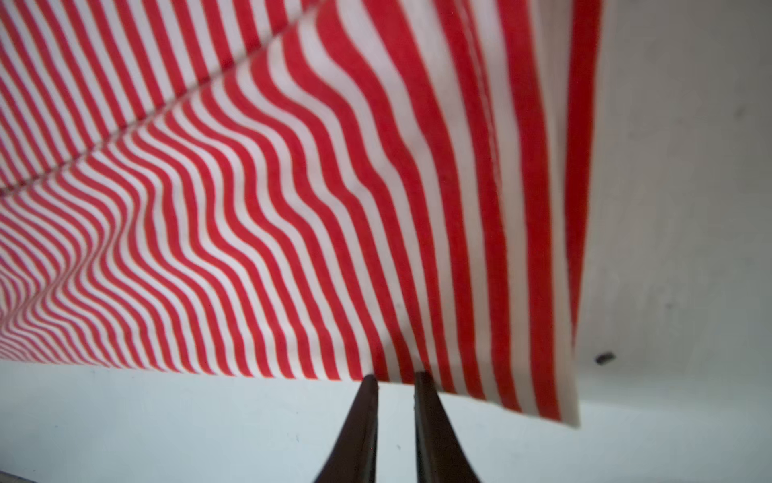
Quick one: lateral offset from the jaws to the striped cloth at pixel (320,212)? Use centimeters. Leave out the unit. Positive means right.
-2.4
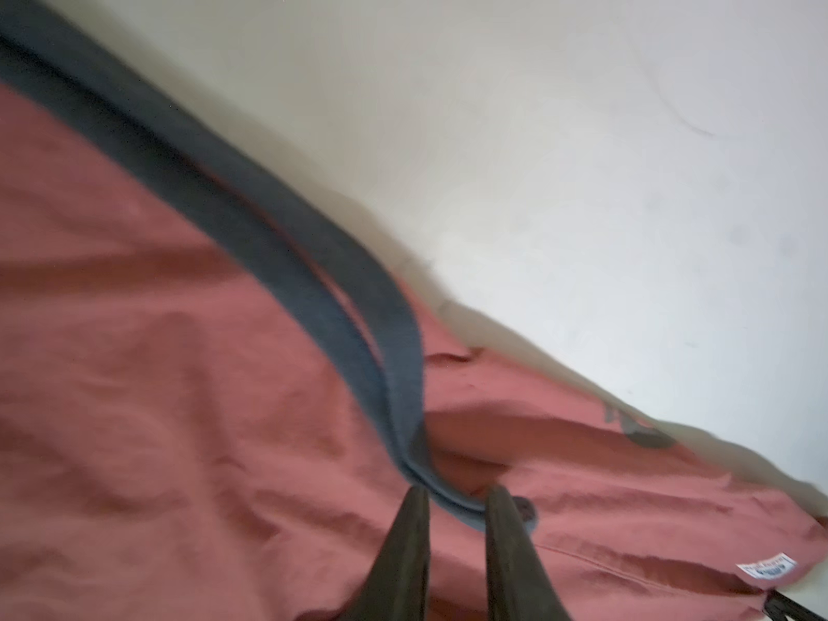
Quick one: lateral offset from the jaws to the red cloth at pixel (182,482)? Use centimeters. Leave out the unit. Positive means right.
-11.4
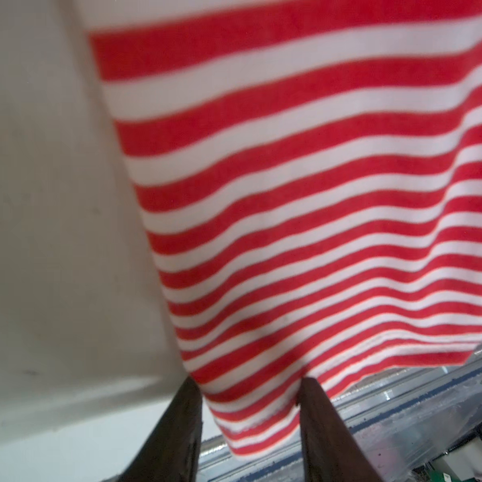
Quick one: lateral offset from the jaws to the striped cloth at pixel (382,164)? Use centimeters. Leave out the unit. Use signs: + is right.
3.0
